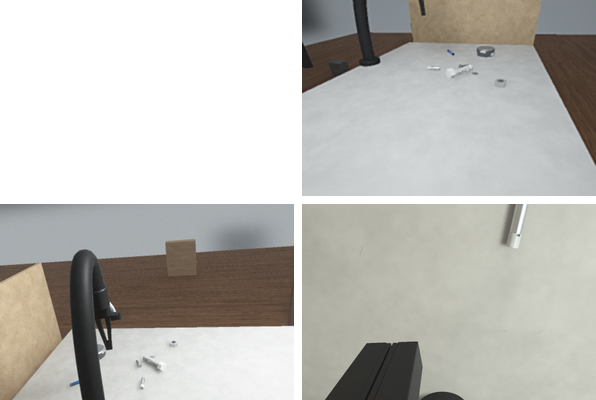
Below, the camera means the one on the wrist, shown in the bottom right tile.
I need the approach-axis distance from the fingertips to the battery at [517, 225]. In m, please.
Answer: 0.180
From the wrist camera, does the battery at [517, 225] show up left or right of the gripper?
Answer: right
